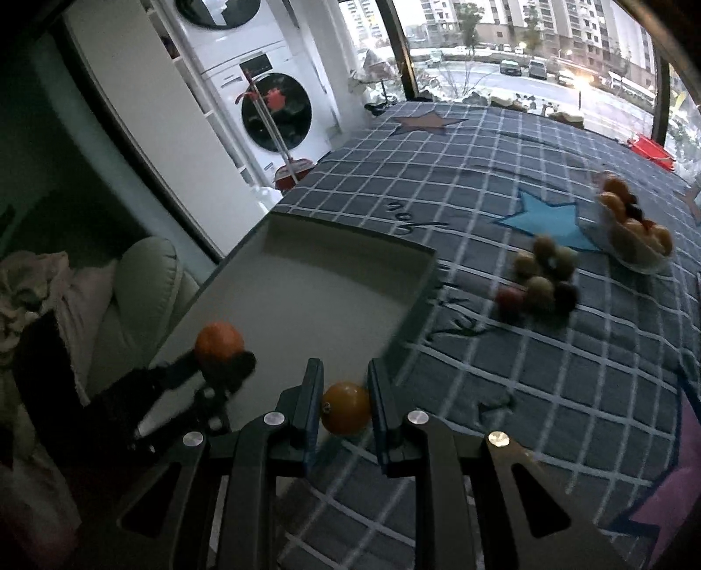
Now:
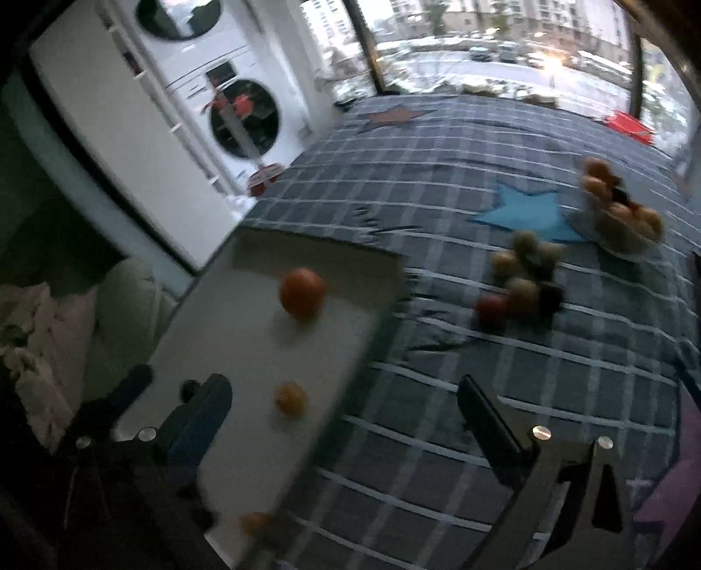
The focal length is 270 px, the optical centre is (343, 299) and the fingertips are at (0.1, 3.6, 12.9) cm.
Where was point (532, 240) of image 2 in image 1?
[551, 245]
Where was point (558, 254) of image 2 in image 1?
[574, 260]
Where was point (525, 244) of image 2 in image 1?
[544, 248]
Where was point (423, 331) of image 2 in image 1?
[447, 315]
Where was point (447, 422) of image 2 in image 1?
[465, 402]
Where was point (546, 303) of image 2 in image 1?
[561, 302]
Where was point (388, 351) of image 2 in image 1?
[417, 333]
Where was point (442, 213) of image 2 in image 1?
[469, 214]
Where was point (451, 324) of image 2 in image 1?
[472, 312]
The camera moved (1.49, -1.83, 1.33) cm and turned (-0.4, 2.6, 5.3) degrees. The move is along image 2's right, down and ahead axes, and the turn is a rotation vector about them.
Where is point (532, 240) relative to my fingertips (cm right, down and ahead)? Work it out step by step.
Same point in image 1: (551, 245)
Lens distortion: too large to triangulate
Depth by eye ≈ 17.8 cm
Right of the camera ≈ 15.5 cm
Down from the camera ≈ -4.9 cm
Offset = (right, down, depth) − fingertips = (15.5, -4.9, 17.8) − (0.1, 3.6, 12.9) = (15.4, -8.5, 4.9) cm
Between the fingers? no
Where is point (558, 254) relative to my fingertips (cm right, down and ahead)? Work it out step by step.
Same point in image 1: (574, 260)
Lens distortion: too large to triangulate
Depth by eye ≈ 16.3 cm
Right of the camera ≈ 17.3 cm
Down from the camera ≈ -3.6 cm
Offset = (right, down, depth) − fingertips = (17.3, -3.6, 16.3) − (0.1, 3.6, 12.9) = (17.2, -7.2, 3.4) cm
Between the fingers? no
